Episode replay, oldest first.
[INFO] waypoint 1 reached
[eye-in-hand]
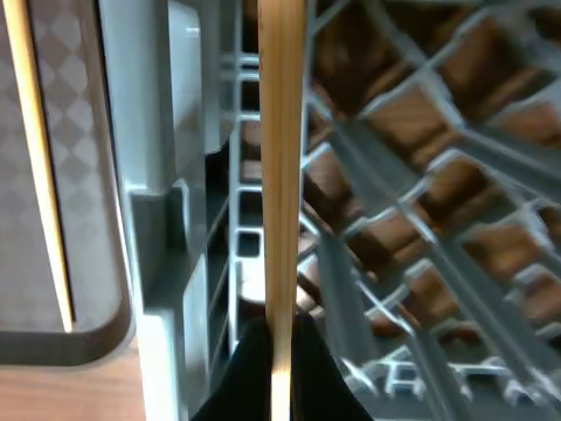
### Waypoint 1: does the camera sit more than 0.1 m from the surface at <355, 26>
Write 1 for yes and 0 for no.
1

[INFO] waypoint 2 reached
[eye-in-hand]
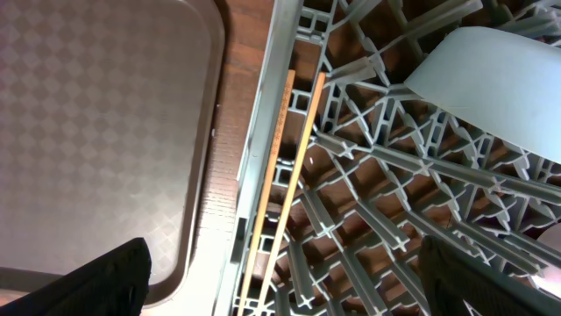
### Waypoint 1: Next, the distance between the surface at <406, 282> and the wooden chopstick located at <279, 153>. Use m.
about 0.133 m

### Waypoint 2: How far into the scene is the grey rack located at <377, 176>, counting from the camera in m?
about 0.277 m

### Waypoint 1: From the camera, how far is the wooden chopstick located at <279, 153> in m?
about 0.069 m

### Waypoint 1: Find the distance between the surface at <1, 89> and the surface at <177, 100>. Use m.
about 0.132 m

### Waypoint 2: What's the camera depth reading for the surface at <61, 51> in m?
about 0.242 m

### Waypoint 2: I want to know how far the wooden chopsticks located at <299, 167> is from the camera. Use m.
about 0.250 m

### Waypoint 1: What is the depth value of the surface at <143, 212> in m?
about 0.084 m

